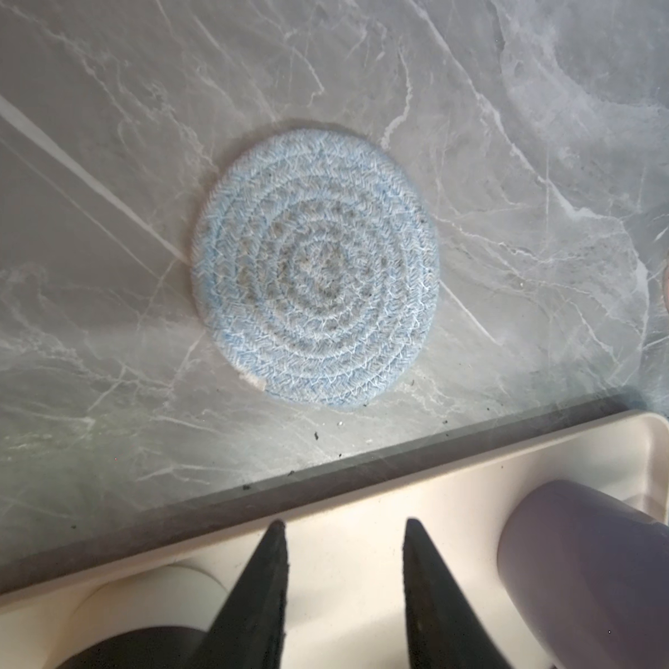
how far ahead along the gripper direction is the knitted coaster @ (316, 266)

8.6 cm.

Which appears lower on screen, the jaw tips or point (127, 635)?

Point (127, 635).

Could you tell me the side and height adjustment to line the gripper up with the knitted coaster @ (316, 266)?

Left: 1.0 cm / up: 4.0 cm.

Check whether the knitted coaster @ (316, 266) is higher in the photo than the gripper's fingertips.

Yes.

